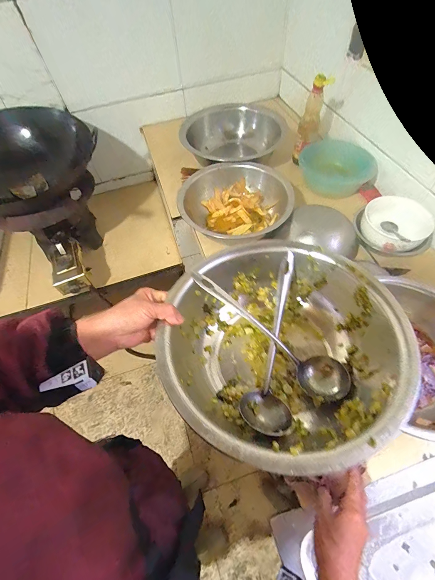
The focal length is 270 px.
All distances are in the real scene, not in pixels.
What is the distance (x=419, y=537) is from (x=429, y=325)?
0.45 metres

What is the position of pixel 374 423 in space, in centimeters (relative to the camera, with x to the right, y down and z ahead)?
(16.7, 14.3, 28.8)

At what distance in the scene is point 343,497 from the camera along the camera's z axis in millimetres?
386

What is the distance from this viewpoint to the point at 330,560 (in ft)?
1.08

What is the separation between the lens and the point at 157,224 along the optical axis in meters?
1.21

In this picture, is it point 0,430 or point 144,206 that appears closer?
point 0,430

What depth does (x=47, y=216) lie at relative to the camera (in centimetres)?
88.3

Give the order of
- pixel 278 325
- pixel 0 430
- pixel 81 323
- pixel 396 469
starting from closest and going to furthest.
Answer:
pixel 0 430
pixel 81 323
pixel 278 325
pixel 396 469

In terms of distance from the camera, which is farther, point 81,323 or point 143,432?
point 143,432

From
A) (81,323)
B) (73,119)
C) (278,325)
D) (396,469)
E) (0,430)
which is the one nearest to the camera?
(0,430)

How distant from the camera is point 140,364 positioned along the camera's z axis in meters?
1.42

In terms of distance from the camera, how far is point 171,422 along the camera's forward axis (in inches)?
50.59

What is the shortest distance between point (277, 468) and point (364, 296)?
26.6 cm

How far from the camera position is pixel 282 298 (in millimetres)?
432

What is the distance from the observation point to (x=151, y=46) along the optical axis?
97.6 cm

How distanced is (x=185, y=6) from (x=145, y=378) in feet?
4.96

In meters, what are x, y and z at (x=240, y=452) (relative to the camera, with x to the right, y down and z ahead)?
(0.023, 0.163, 0.271)

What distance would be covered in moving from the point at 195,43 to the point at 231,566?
197.3 centimetres

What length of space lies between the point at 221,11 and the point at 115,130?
1.908 ft

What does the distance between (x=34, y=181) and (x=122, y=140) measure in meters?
0.43

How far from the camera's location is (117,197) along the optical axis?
4.494 feet

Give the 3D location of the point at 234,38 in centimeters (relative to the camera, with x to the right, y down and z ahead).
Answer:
(6.8, -99.5, 106.9)

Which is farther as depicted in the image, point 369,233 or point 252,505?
point 252,505
